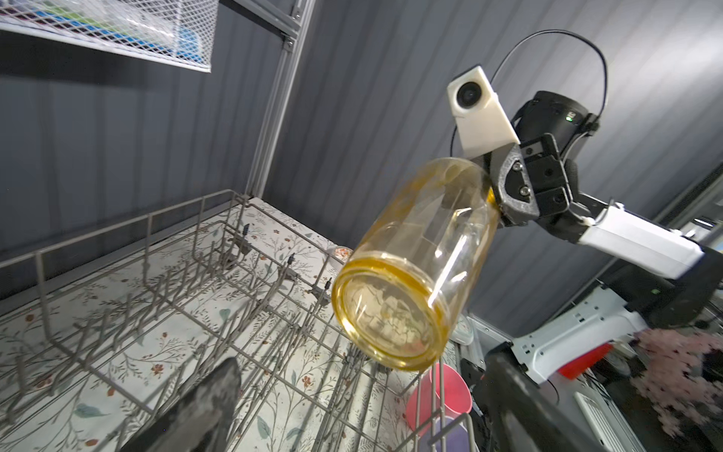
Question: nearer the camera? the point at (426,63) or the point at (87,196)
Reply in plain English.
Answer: The point at (87,196) sits closer.

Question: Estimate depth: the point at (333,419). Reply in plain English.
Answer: About 404 mm from the camera.

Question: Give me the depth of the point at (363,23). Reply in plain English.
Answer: The point at (363,23) sits about 619 mm away.

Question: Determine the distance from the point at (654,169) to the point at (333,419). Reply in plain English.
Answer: I get 858 mm.

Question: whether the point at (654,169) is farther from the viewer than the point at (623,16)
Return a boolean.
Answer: true

